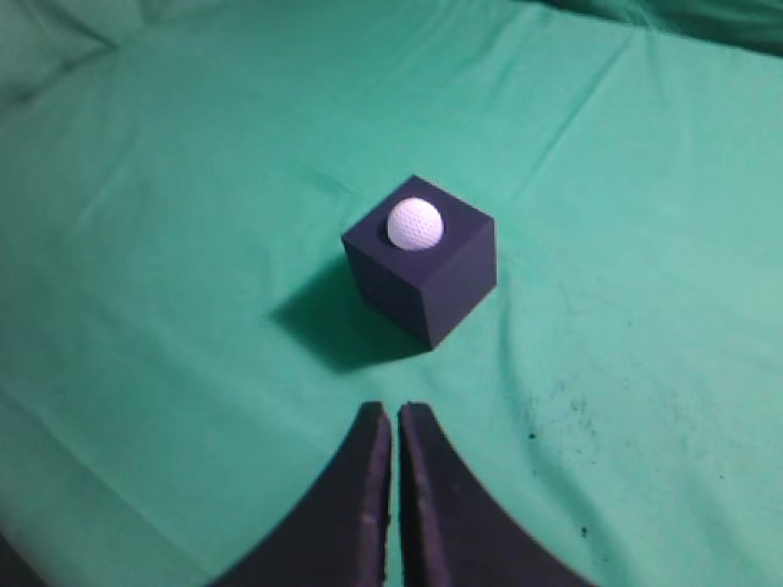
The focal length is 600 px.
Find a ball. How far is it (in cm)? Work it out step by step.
Position in the image: (415, 223)
Edge pixels: (387, 224), (443, 224)
Size in the image = 443 - 387 = 56 px
Actual size ≈ 3.9 cm
Distance = focal length · actual size / size in the image = 600 · 3.9 / 56 = 41.8 cm
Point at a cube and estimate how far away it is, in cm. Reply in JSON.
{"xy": [434, 275], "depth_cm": 40.0}
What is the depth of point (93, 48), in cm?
80.7
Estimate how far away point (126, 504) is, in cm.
42.5
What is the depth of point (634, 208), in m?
0.509
